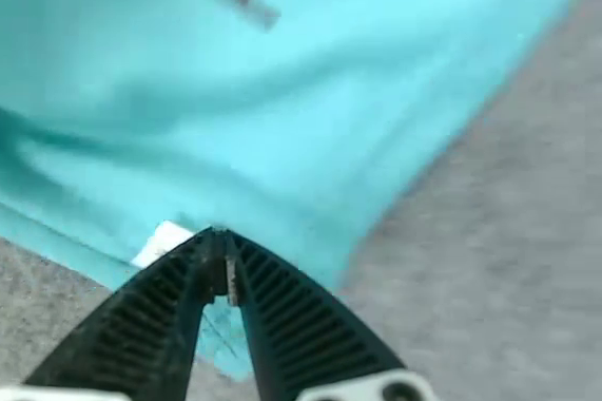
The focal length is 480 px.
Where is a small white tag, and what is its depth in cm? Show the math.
Pixel: (170, 235)
Endpoints: (133, 258), (180, 227)
Span in pixels = sqrt((180 - 133)^2 + (258 - 227)^2) = 56 px
Physical span: about 1.9 cm
Distance from the camera = focal length * physical span / span in pixels = 480 * 1.9 / 56 = 16.3 cm
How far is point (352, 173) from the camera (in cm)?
14.9
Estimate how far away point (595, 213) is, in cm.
16.4
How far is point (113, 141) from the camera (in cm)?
14.3
